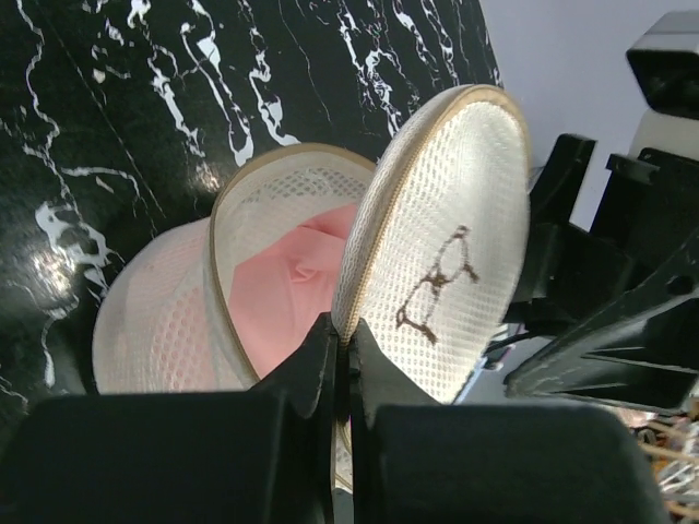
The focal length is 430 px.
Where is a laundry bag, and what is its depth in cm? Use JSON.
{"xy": [409, 245], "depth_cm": 16.8}
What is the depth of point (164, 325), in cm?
20.2
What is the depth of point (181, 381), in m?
0.196
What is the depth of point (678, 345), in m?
0.184
